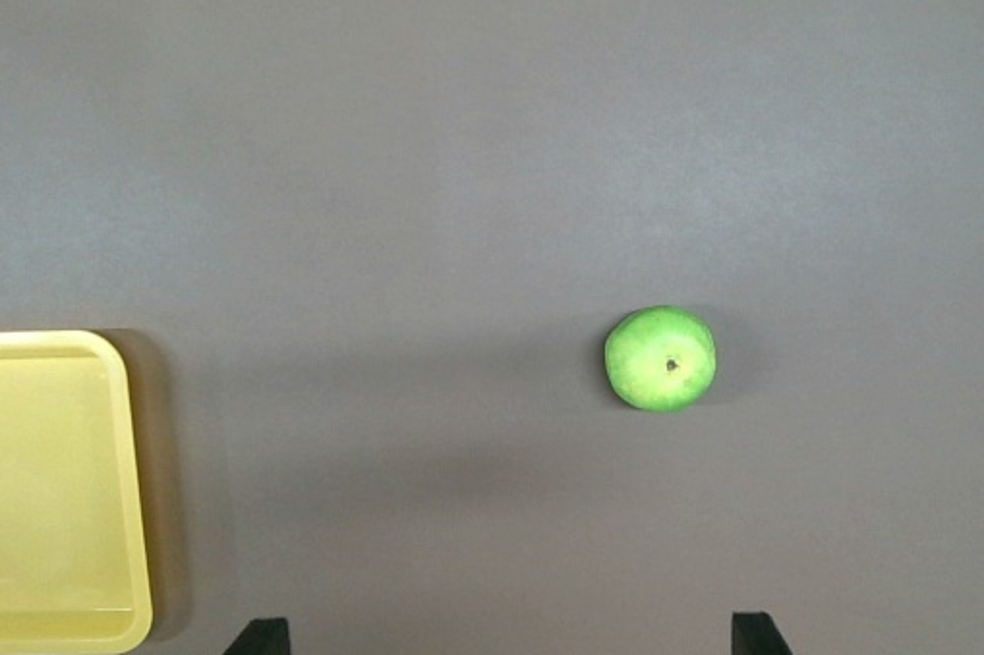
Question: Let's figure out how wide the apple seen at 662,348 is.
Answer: About 75 mm

